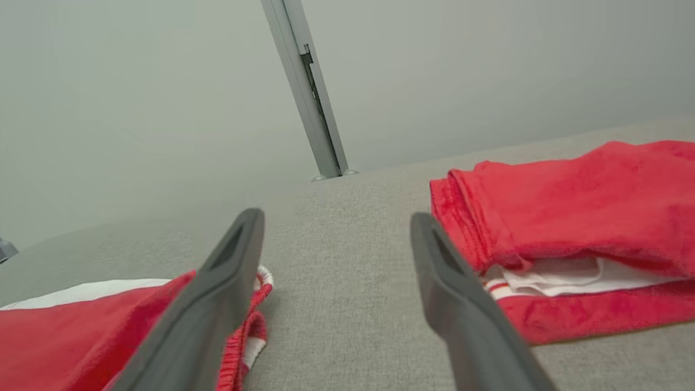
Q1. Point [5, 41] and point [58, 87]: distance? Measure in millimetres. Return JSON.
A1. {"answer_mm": 130}

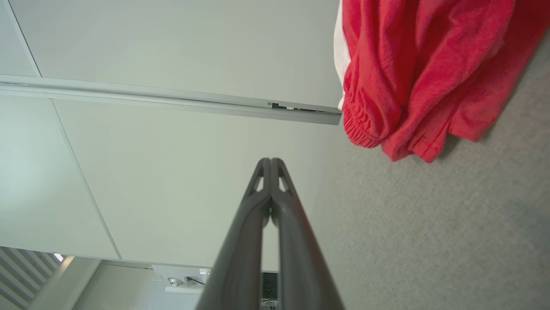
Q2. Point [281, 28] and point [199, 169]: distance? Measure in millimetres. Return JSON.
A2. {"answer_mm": 592}

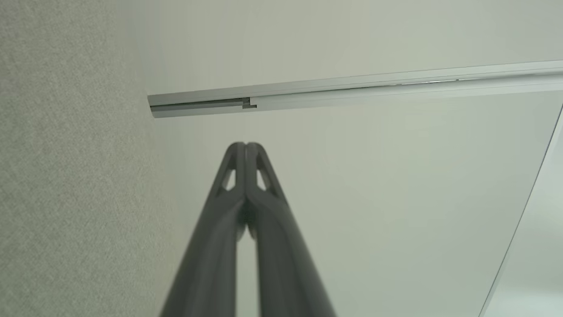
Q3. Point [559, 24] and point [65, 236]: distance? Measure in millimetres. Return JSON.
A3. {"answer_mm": 937}

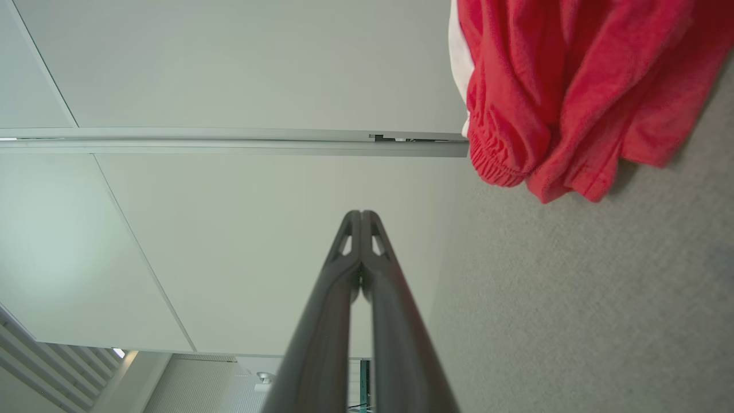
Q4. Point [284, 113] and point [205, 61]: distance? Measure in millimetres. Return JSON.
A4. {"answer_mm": 198}

